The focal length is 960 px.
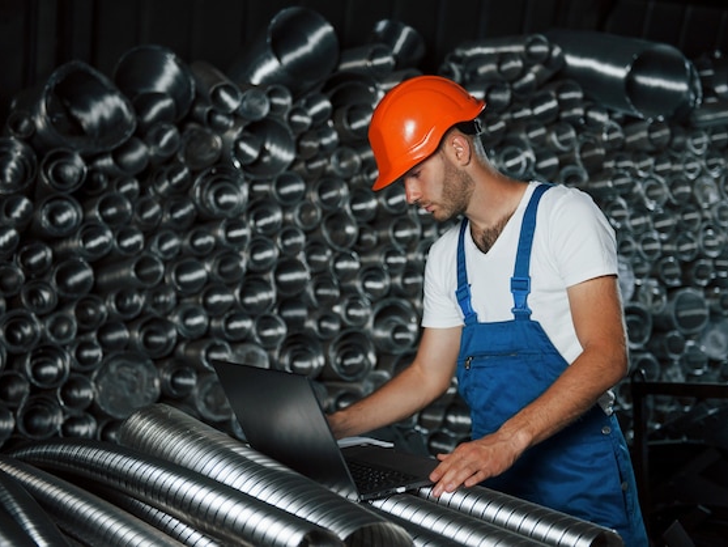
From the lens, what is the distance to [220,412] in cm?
354

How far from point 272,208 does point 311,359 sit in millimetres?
598

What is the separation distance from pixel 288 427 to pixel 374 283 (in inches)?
86.6

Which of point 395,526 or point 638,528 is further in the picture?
point 638,528

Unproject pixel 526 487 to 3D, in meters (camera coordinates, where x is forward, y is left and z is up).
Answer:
(2.18, -0.37, -0.49)

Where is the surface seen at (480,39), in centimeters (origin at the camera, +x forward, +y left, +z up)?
(448, -54, 109)

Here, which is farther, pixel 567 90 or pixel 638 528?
pixel 567 90

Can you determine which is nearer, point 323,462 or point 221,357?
point 323,462

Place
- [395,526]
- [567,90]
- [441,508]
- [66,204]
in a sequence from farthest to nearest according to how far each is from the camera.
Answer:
1. [567,90]
2. [66,204]
3. [441,508]
4. [395,526]

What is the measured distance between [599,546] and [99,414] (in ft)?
7.62

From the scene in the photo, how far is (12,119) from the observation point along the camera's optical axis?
3.26 meters

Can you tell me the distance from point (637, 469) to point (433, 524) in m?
2.07

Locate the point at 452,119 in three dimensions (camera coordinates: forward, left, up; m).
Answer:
(2.16, -0.20, 0.35)

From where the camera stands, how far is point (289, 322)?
3.75 meters

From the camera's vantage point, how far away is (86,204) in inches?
134

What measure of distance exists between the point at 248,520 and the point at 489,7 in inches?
146

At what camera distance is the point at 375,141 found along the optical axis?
2.25 metres

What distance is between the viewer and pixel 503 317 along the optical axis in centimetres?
224

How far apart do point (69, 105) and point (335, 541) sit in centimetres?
254

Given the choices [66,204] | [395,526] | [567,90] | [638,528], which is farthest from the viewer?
[567,90]

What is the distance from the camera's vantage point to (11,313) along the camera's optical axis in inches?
126

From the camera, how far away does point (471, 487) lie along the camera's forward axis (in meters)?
1.67

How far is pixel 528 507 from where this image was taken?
61.5 inches
